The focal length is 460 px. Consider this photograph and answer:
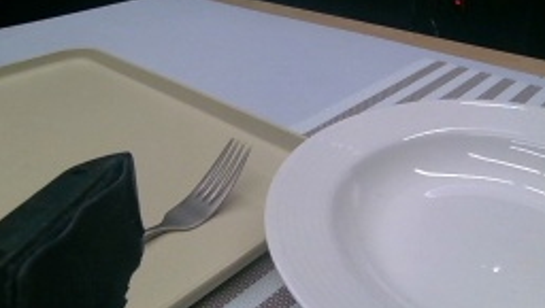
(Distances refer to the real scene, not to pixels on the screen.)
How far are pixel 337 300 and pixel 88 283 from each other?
110mm

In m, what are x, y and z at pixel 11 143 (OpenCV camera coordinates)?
(-0.188, -0.008, 0.351)

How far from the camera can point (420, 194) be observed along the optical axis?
251 millimetres

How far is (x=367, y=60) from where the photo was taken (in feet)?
1.50

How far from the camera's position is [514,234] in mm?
219

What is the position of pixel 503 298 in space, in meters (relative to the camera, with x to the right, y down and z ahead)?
(0.098, 0.061, 0.189)

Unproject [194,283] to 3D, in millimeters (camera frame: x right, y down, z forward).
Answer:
(-33, 55, 203)

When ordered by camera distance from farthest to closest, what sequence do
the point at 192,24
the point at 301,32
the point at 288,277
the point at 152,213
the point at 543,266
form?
the point at 192,24, the point at 301,32, the point at 152,213, the point at 543,266, the point at 288,277

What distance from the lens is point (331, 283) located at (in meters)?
0.17

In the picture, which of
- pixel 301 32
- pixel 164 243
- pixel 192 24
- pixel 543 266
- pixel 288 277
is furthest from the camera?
pixel 192 24

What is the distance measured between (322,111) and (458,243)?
6.88 inches

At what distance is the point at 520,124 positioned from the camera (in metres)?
0.27

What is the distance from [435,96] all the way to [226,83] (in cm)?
18.7

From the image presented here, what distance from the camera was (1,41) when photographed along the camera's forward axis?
23.40 inches

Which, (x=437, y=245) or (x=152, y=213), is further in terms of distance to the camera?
(x=152, y=213)

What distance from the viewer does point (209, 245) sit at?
0.24 m

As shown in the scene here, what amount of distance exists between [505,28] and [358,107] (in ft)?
5.69

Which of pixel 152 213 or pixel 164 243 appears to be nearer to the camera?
pixel 164 243

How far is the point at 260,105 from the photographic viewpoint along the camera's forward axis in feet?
1.27

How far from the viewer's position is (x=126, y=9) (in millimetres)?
700

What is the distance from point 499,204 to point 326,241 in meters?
0.11

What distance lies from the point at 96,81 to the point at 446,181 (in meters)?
0.33
